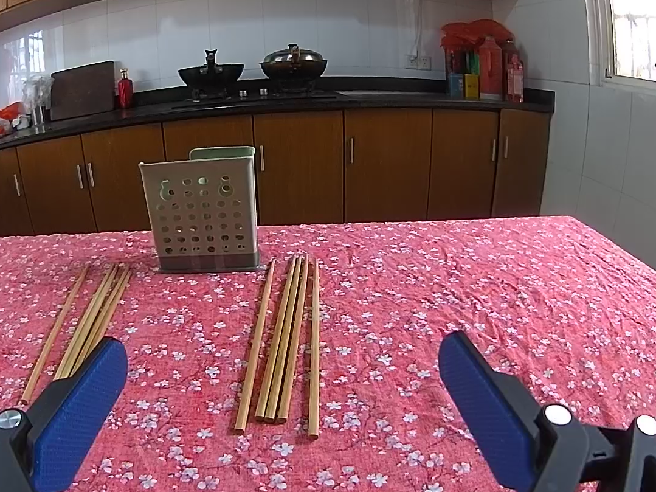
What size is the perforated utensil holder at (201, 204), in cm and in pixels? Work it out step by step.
True size ≈ 15.5 cm
Edge pixels: (196, 149), (202, 271)
Apparent size = √((202 - 196)² + (271 - 149)²) = 122 px
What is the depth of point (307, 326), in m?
0.355
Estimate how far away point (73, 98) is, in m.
1.819
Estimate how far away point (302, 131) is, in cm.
153.1
